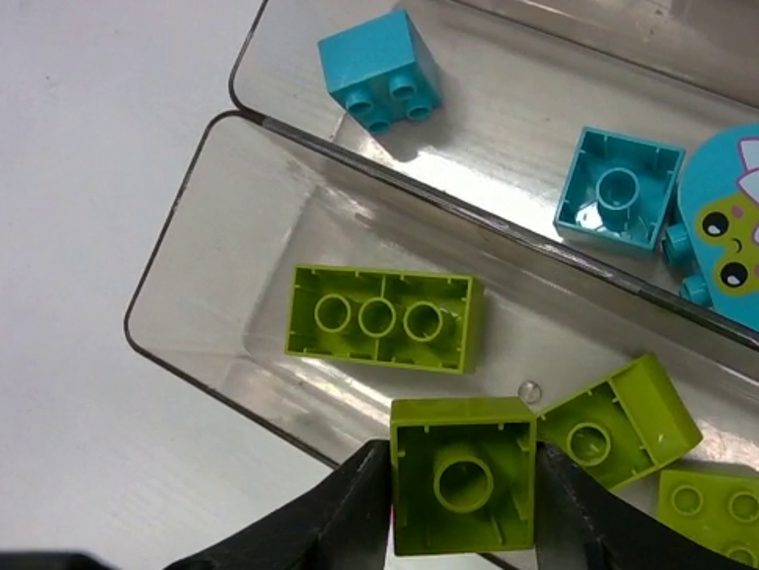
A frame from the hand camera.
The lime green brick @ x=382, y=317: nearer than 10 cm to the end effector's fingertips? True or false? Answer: True.
